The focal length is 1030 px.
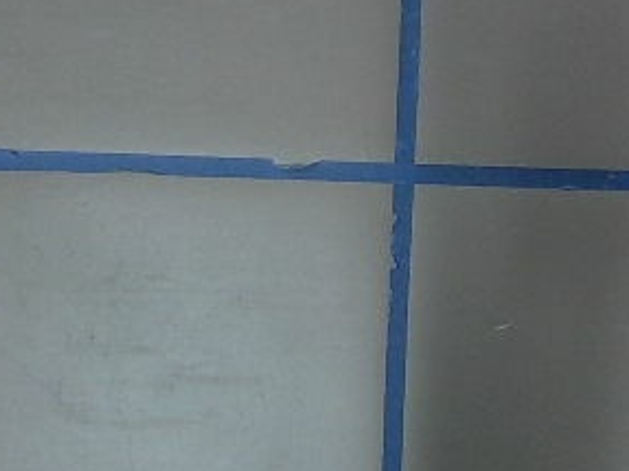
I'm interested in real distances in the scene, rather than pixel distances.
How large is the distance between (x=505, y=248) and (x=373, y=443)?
11.7cm

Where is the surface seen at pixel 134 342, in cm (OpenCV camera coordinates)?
(-8.9, 5.3, 51.1)

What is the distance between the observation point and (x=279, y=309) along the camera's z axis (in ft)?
1.656

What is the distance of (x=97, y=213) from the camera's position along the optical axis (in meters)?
0.508

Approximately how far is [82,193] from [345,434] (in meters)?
0.175

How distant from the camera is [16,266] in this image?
51.3cm

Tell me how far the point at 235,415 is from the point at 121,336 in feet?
0.224

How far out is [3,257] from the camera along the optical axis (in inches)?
20.19

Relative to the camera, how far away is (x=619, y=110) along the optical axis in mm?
486

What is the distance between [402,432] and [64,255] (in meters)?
0.188

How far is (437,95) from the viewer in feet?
1.614

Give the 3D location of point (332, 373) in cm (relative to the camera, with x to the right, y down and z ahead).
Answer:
(0.9, 6.8, 50.5)

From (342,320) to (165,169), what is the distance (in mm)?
113

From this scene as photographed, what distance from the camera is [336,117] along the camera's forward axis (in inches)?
19.54

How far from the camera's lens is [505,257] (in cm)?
49.5

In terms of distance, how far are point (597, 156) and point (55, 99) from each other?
26.1 cm

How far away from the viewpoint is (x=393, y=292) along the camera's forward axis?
1.641 feet

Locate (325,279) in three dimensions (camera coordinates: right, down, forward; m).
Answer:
(0.005, 0.022, 0.502)
